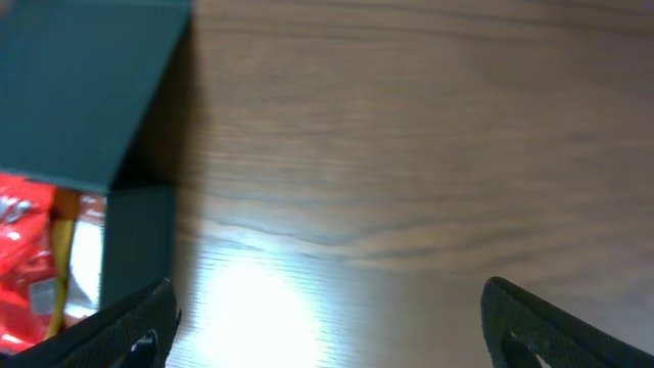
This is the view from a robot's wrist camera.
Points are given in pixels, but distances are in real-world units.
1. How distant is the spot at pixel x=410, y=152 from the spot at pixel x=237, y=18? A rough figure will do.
19 centimetres
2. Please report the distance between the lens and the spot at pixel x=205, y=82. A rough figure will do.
30 centimetres
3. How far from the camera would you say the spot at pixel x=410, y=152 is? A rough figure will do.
27 centimetres
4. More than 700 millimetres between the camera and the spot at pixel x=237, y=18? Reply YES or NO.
NO
